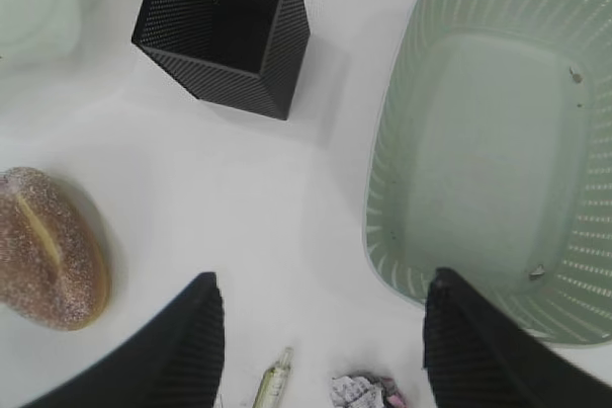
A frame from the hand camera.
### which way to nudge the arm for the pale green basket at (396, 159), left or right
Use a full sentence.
To reach the pale green basket at (396, 159), the hand has to go right.

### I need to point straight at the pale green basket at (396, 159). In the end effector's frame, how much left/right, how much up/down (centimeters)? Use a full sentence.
The in-plane displacement from the gripper axis to the pale green basket at (396, 159) amounts to 5.7 centimeters right and 5.8 centimeters down.

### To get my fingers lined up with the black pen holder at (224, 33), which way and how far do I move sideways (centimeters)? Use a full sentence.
The arm's lateral step to align the jaws with the black pen holder at (224, 33) is 6.6 centimeters left.

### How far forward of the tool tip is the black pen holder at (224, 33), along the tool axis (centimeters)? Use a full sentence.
For the fingertips to be even with the black pen holder at (224, 33), the arm must advance 28.4 centimeters.

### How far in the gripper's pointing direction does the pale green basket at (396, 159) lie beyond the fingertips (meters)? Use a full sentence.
Counting only the direction the gripper points, the pale green basket at (396, 159) is ahead of the jaw tips by 0.224 meters.

